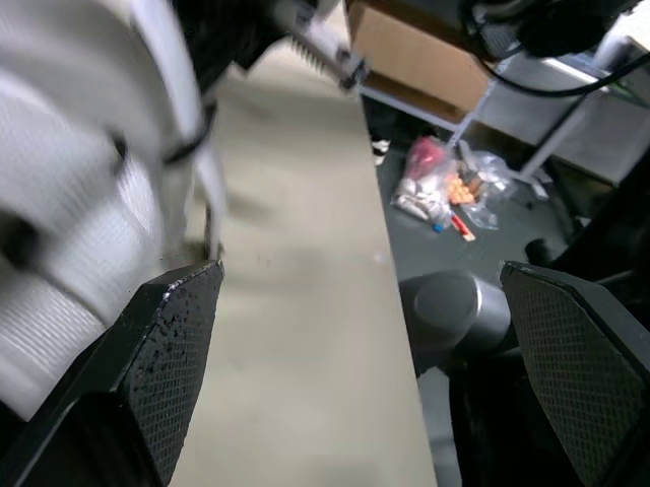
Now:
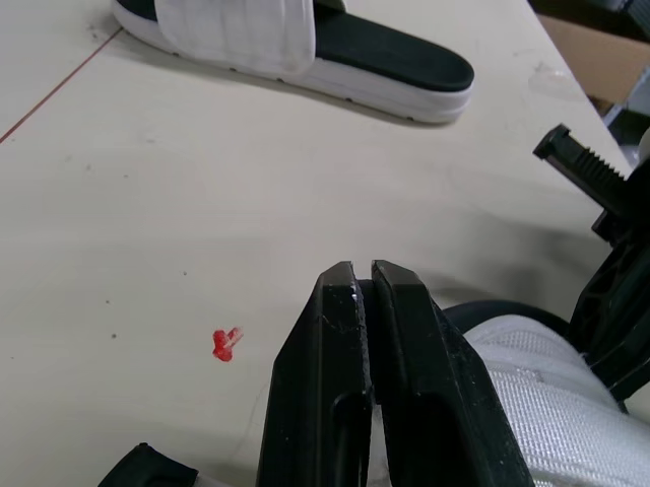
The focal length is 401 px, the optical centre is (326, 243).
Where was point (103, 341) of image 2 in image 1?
out of view
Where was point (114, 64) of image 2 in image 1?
out of view
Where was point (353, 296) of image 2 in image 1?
on the gripper
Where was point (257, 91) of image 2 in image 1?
out of view
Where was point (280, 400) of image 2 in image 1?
on the gripper
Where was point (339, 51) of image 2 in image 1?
out of view
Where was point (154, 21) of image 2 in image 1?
out of view
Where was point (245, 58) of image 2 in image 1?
out of view
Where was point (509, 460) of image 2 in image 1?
on the gripper
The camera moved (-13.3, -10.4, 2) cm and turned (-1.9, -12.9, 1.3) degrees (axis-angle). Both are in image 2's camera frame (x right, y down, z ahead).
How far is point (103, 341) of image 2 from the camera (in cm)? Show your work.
Match in image 1: out of view, so can't triangulate
Estimated depth ≈ 15.3 cm
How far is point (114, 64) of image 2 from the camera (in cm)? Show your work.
Match in image 1: out of view, so can't triangulate
Estimated depth ≈ 27.5 cm
